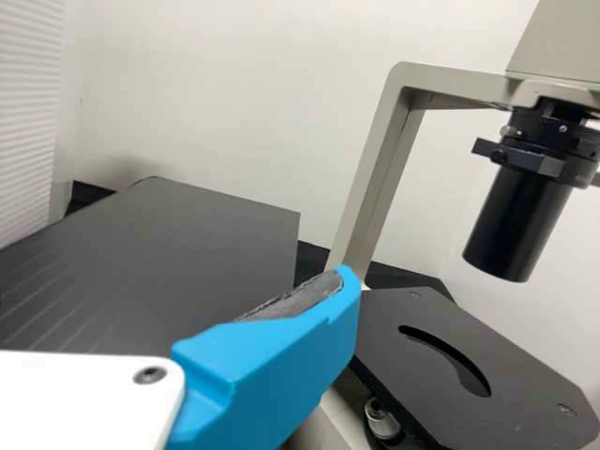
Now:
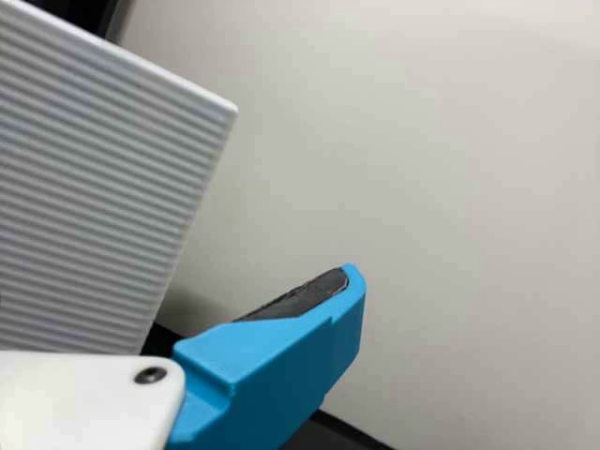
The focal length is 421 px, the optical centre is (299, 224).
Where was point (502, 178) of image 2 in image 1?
out of view
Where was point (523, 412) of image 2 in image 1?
[425, 198]
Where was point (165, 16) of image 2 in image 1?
out of view
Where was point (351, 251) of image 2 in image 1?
[261, 86]
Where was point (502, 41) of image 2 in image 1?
out of view
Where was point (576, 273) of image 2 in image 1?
[453, 66]
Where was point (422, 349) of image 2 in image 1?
[336, 162]
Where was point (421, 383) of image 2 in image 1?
[340, 191]
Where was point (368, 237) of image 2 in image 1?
[274, 70]
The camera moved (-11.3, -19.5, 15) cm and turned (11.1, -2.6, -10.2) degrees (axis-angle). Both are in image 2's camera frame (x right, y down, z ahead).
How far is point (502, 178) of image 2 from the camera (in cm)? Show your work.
Match in image 1: out of view, so can't triangulate
Estimated depth ~ 84.7 cm
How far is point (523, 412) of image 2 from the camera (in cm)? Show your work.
Match in image 1: (425, 198)
Lens distortion: small
With the camera's turn undone = (425, 198) rotated by (-11.1, 2.6, 10.2) degrees = (443, 305)
Parallax in y = 305 - 412 = -107 px
Pixels from centre = 305 - 224 = 81 px
Depth = (focal length * move down - pixels from centre * move ahead) / parallax = (421 * (-19.5) - 81 * 15) / (-107) = (-8209.5 - 1215) / (-107) = -9424.5 / (-107) = 88.1 cm
